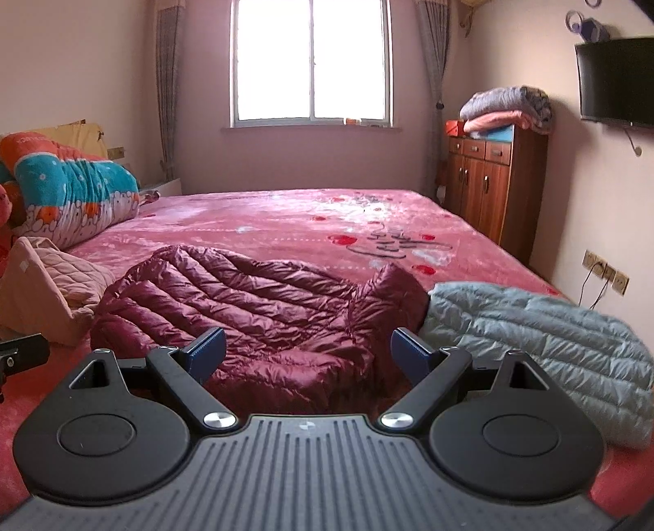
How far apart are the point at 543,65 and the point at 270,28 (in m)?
2.19

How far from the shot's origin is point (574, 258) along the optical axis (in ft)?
3.88

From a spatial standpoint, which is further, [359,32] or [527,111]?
[359,32]

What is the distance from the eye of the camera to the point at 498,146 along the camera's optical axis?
152.1cm

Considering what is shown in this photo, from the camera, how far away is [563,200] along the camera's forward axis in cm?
126.3

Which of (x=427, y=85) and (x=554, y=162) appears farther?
(x=427, y=85)

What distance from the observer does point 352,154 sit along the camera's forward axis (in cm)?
244.7

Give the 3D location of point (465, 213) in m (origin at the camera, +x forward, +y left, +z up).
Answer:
(1.956, -1.025, 0.382)

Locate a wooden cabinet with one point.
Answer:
(491,184)

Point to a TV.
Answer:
(617, 82)

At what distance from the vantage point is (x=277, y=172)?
2493 mm

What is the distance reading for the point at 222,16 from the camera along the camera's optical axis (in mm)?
1947

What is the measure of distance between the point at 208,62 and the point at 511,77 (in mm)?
2460

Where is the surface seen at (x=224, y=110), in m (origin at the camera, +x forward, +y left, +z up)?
(2.285, 0.822, 1.353)

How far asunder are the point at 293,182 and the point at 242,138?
0.59 meters

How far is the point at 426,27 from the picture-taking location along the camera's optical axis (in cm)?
192.9

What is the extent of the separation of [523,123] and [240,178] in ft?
7.17

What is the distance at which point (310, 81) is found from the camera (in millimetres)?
2268
